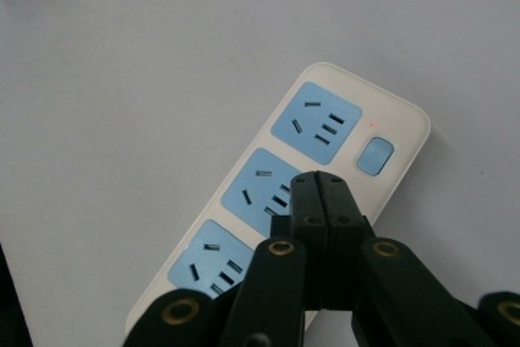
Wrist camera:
If the image were flipped top-to-bottom, would the white power strip lie to the left or right of the blue switch?
Left.

Tapping the white power strip on its right side as the camera sees it: will that move the white power strip away from the blue switch?
Yes.

